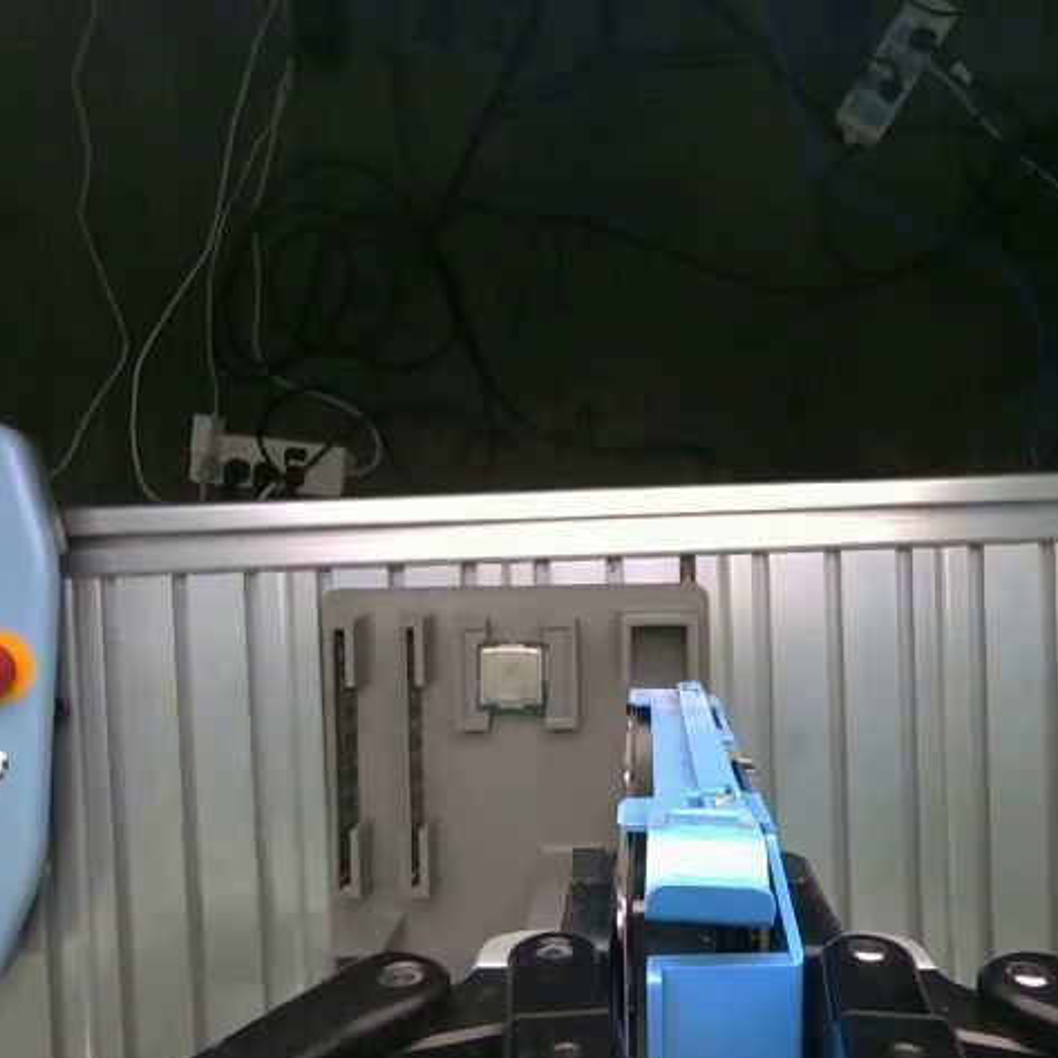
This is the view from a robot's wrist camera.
<question>Let me know whether the processor chip at <513, 669> exceeds 2 cm in width. (Y/N)</question>
<answer>Y</answer>
<question>If you measured straight from the grey fixture plate at <432, 851> to the disk at <690, 783> with a ruler, what would you get? A rough figure will do.</question>
<answer>35 cm</answer>
<question>closer to camera: the disk at <690, 783> or the grey fixture plate at <432, 851>?</question>
<answer>The disk is nearer the lens.</answer>
<question>Guess how far the ribbed metal table at <1047, 737> is from the lens. A rough figure will do.</question>
<answer>It's 49 cm away.</answer>
